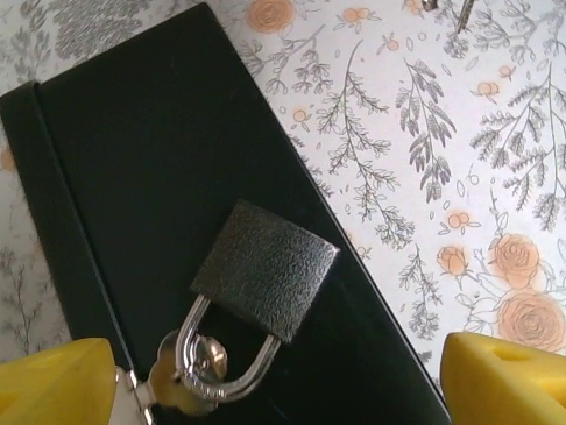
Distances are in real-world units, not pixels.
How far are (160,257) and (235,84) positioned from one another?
61 mm

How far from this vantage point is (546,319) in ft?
0.921

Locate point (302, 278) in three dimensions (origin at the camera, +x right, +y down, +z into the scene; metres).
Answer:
(0.005, 0.017, 0.118)

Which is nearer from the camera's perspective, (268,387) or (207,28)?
(268,387)

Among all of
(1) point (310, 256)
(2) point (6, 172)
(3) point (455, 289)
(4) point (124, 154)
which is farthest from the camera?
(2) point (6, 172)

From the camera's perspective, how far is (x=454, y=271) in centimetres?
29.4

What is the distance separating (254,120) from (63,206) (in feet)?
0.219

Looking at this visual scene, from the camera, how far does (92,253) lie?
0.450 feet

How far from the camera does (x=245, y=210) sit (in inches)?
5.00

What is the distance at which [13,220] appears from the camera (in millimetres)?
343

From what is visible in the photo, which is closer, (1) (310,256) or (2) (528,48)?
(1) (310,256)

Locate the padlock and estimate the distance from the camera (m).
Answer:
(263, 282), 0.119 m

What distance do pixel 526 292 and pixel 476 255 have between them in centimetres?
3.6

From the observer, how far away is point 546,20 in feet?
1.079

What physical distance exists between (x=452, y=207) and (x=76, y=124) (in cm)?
24.0

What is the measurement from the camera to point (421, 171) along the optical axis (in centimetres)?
31.3

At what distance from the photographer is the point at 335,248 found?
0.121 m

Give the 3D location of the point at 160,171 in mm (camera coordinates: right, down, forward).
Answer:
(-39, -13, 142)
